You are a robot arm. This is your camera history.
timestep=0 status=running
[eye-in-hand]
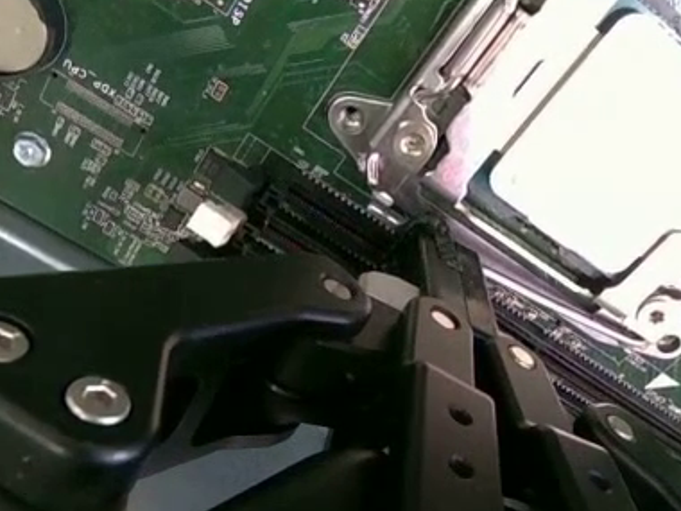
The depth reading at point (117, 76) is 152mm.
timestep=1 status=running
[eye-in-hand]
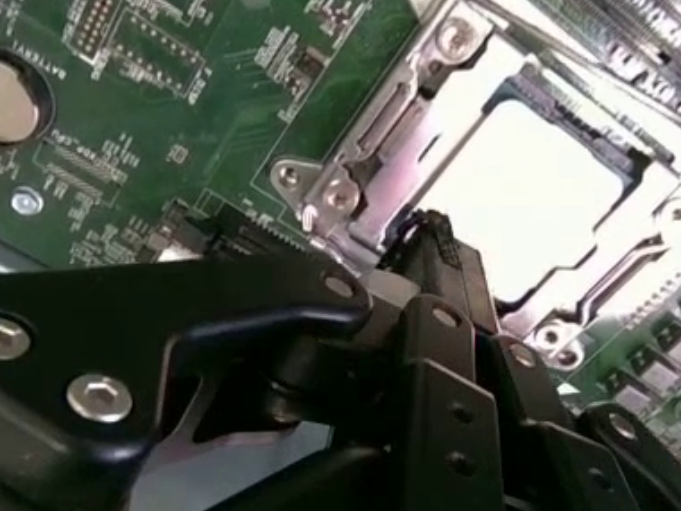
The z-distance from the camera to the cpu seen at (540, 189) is 170mm.
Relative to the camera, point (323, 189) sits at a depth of 179mm.
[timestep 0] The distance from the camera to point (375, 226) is 161mm.
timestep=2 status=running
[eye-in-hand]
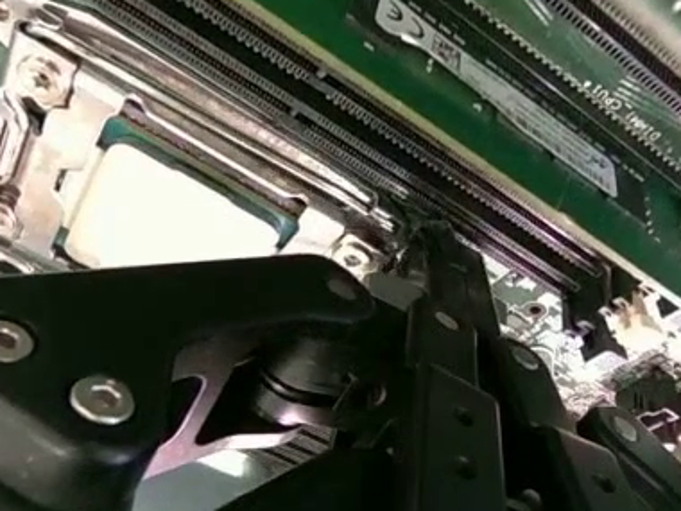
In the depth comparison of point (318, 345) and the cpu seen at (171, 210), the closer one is point (318, 345).
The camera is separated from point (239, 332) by 99mm.
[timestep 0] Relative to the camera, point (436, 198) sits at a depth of 153mm.
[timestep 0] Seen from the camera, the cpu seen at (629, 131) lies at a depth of 138mm.
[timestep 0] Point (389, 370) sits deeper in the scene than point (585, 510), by 26mm.
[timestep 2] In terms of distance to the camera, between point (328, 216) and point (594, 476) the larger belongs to point (328, 216).
